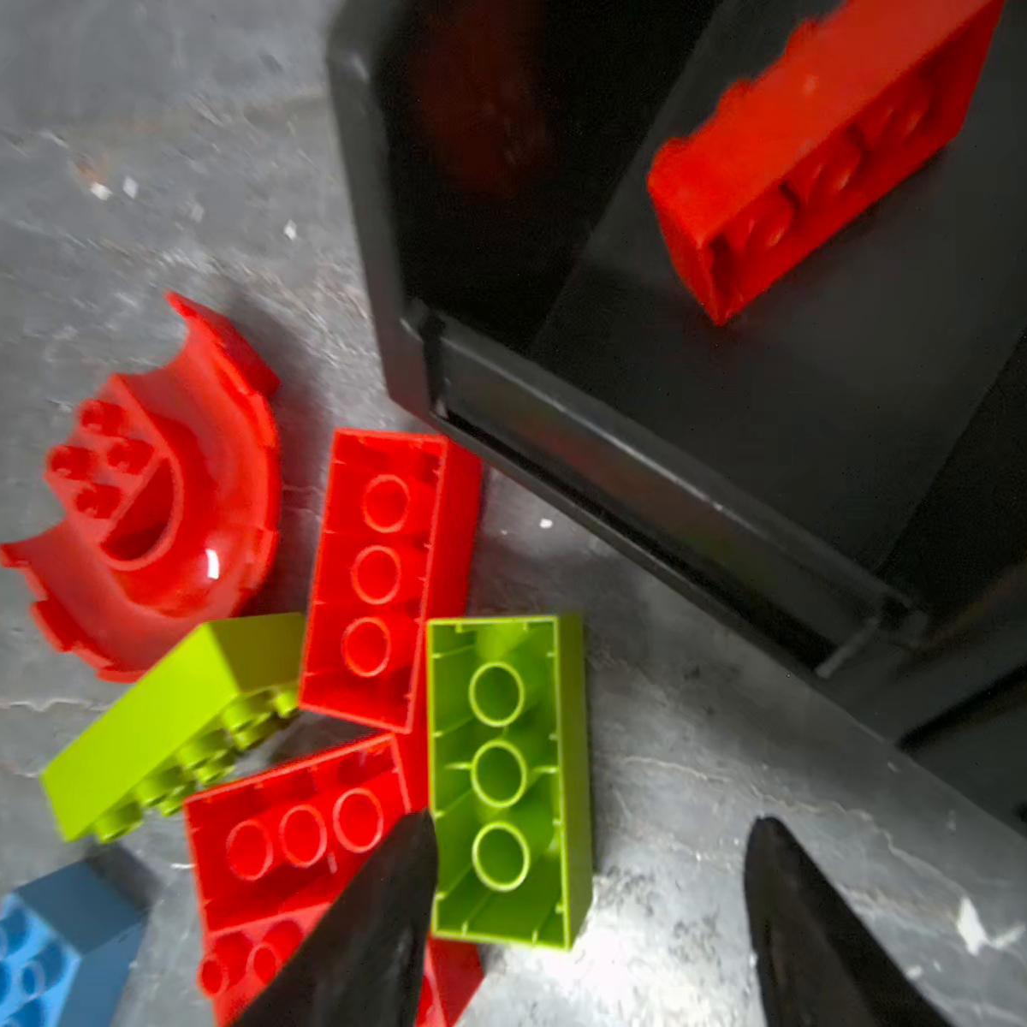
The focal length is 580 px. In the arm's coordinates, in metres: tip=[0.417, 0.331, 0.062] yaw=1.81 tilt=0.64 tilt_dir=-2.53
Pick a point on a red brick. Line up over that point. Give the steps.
Red brick: at (809, 151)
Where the gripper would land: (636, 761)
Gap right in the picture ≈ 0.041 m
Gap up in the picture ≈ 0.113 m
Picture right, in the arm's axes = (cos(yaw), sin(yaw)) = (cos(1.81), sin(1.81)) = (-0.237, 0.972)
Picture up, in the arm's axes = (-sin(yaw), cos(yaw)) = (-0.972, -0.237)
Move = gap right * picture right + gap up * picture up = 0.041 * (-0.237, 0.972) + 0.113 * (-0.972, -0.237) = (-0.120, 0.013) m
Goal = tip + move = (0.417, 0.331) + (-0.120, 0.013) = (0.297, 0.344) m
Distance to move = sqrt((-0.120)^2 + 0.013^2) = 0.121 m
Lined up before moving (within 0.02 m)? 0.121 >= 0.02, so no
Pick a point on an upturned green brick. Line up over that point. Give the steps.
Upturned green brick: at (509, 772)
Where the gripper would land: (636, 761)
Gap right in the picture ≈ -0.025 m
Gap up in the picture ≈ 0.001 m
Picture right, in the arm's axes = (cos(yaw), sin(yaw)) = (cos(1.81), sin(1.81)) = (-0.237, 0.972)
Picture up, in the arm's axes = (-sin(yaw), cos(yaw)) = (-0.972, -0.237)
Move = gap right * picture right + gap up * picture up = -0.025 * (-0.237, 0.972) + 0.001 * (-0.972, -0.237) = (0.005, -0.025) m
Goal = tip + move = (0.417, 0.331) + (0.005, -0.025) = (0.422, 0.306) m
Distance to move = sqrt(0.005^2 + (-0.025)^2) = 0.025 m
Lined up before moving (within 0.02 m)? 0.025 >= 0.02, so no
